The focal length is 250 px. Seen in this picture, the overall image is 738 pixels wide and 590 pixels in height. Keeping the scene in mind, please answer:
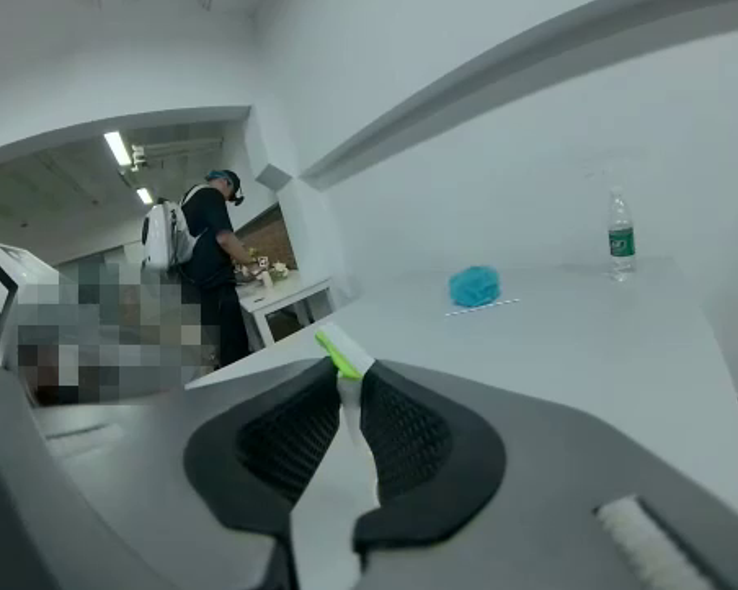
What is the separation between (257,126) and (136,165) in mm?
2767

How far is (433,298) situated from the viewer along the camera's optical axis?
79.1 cm

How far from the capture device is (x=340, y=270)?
180.6cm

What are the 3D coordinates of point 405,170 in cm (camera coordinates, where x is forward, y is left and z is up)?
(107.2, -18.4, 58.6)

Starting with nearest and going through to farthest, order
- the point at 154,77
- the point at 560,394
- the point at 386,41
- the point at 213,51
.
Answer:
the point at 560,394, the point at 386,41, the point at 154,77, the point at 213,51

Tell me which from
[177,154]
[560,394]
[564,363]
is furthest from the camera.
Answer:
[177,154]

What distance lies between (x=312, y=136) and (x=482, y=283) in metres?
1.26

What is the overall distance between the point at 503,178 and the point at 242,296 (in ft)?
5.33

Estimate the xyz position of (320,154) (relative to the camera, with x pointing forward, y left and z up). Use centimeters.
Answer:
(125.6, 27.8, 80.8)

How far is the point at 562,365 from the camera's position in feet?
1.17

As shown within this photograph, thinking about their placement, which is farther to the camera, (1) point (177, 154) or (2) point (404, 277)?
(1) point (177, 154)

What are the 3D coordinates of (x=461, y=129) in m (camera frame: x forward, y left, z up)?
(0.800, -0.377, 0.629)

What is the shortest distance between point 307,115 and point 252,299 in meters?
1.19

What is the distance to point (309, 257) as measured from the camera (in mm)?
1752

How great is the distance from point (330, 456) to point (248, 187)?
290.3 centimetres

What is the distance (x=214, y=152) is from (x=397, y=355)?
444.6cm

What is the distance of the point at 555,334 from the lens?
0.43 metres

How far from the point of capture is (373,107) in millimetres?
871

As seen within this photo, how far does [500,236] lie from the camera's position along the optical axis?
89.4 centimetres

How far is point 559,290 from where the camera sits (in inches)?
22.21

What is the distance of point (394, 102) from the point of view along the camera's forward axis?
2.604ft

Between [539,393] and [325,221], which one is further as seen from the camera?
[325,221]

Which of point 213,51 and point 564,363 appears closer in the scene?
point 564,363
